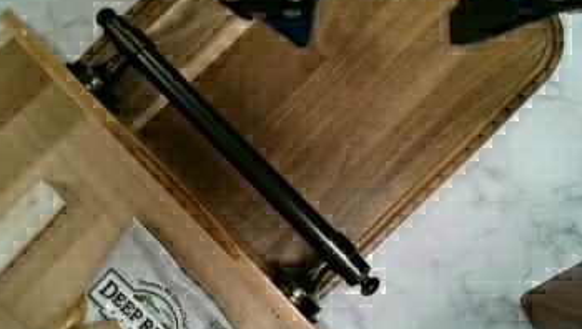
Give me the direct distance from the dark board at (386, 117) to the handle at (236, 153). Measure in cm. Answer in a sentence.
The 3D distance between the dark board at (386, 117) and the handle at (236, 153) comes to 15 centimetres.
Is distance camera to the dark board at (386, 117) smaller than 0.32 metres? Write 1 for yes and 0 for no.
0
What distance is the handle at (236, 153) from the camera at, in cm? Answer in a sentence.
Seen from the camera, the handle at (236, 153) lies at a depth of 39 centimetres.
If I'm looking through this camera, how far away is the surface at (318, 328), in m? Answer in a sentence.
The distance between the lens and the surface at (318, 328) is 0.36 metres.
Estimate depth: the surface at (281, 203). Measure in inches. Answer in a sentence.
The camera sees the surface at (281, 203) at a depth of 15 inches.
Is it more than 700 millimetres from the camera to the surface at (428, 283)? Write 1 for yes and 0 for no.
0
